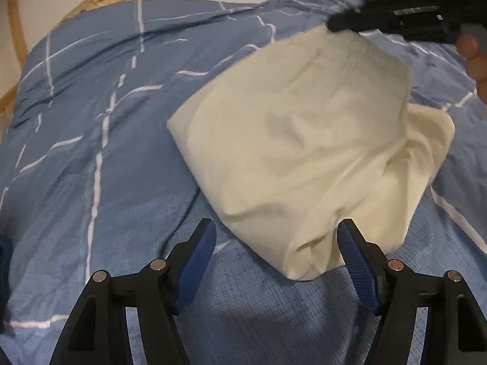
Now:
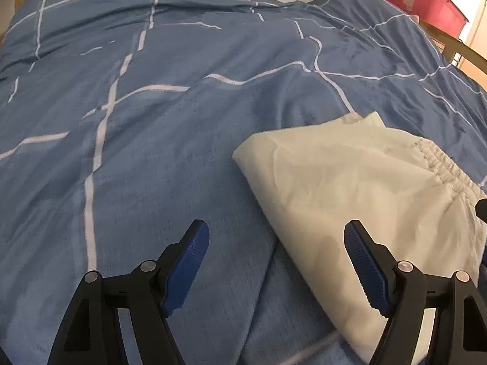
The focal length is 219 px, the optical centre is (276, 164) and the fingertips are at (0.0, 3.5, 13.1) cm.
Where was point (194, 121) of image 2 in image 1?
[167, 104]
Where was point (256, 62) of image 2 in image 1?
[216, 55]
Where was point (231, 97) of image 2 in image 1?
[195, 83]
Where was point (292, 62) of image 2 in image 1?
[243, 46]
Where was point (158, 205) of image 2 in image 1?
[142, 159]
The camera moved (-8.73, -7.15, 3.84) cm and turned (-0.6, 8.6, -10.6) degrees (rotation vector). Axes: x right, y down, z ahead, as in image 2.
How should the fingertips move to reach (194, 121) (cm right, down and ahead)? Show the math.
Same point in image 1: (167, 104)
Lens distortion: too large to triangulate
Depth ≈ 20.0 cm
Right of the camera ≈ -8.0 cm
Down from the camera ≈ -4.2 cm
From the fingertips = (right, down, depth) - fingertips = (-8.0, -4.2, 20.0) - (0.0, 3.5, 13.1) = (-8.0, -7.7, 6.9) cm
Between the fingers? no
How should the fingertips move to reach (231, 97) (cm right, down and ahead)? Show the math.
Same point in image 1: (195, 83)
Lens distortion: too large to triangulate
Depth ≈ 23.4 cm
Right of the camera ≈ -5.1 cm
Down from the camera ≈ -7.6 cm
From the fingertips = (right, down, depth) - fingertips = (-5.1, -7.6, 23.4) - (0.0, 3.5, 13.1) = (-5.1, -11.1, 10.3) cm
Between the fingers? no
